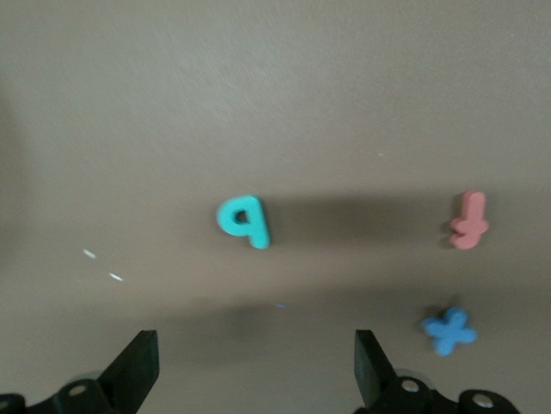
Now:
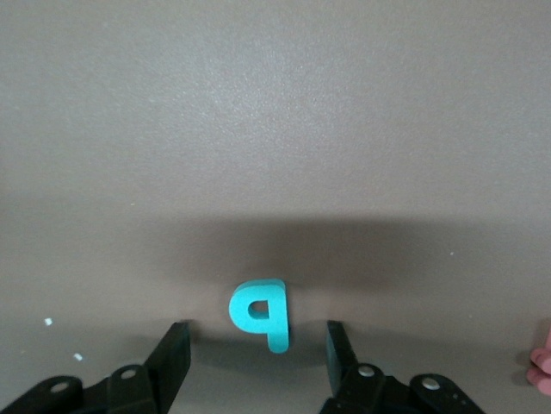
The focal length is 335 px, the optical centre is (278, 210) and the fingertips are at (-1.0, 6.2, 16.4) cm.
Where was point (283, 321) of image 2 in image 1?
[262, 224]
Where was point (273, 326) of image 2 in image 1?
[254, 229]
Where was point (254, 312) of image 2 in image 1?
[238, 220]
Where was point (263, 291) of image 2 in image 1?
[242, 203]
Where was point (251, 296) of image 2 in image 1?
[234, 207]
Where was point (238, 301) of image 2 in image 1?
[224, 212]
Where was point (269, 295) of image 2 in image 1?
[248, 206]
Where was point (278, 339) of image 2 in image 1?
[259, 239]
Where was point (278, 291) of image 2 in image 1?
[255, 202]
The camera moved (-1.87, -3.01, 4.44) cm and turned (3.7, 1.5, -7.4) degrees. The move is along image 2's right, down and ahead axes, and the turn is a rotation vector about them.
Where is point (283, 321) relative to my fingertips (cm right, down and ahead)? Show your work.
Match in image 1: (262, 224)
Lens distortion: small
Without the rotation = (262, 224) rotated by (-3.7, -1.5, 7.4) degrees = (250, 243)
Disparity in y = 243 - 321 = -78 px
Pixels from centre = 243 - 210 = 33 px
Depth = (focal length × move down - pixels from centre × move ahead) / disparity = (335 × (-3.01) - 33 × 4.44) / (-78) = (-1008.35 - 146.52) / (-78) = -1154.87 / (-78) = 14.8 cm
Right of the camera = (x - centre x) × depth / focal length = (283 - 278) × 14.8 / 335 = 0.2 cm
Down from the camera = (y - centre y) × depth / focal length = (321 - 210) × 14.8 / 335 = 4.9 cm
Offset = (right, down, depth) - fingertips = (0.2, 4.9, 14.8) - (-1.0, 6.2, 16.4) = (1.2, -1.3, -1.6) cm
Between the fingers? maybe
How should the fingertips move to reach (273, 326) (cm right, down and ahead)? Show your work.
Match in image 1: (254, 229)
Lens distortion: small
Without the rotation = (254, 229) rotated by (-3.7, -1.5, 7.4) degrees = (241, 247)
Disparity in y = 247 - 326 = -79 px
Pixels from centre = 247 - 210 = 37 px
Depth = (focal length × move down - pixels from centre × move ahead) / disparity = (335 × (-3.01) - 37 × 4.44) / (-79) = (-1008.35 - 164.28) / (-79) = -1172.63 / (-79) = 14.8 cm
Right of the camera = (x - centre x) × depth / focal length = (273 - 278) × 14.8 / 335 = -0.2 cm
Down from the camera = (y - centre y) × depth / focal length = (326 - 210) × 14.8 / 335 = 5.1 cm
Offset = (right, down, depth) - fingertips = (-0.2, 5.1, 14.8) - (-1.0, 6.2, 16.4) = (0.8, -1.1, -1.6) cm
Between the fingers? maybe
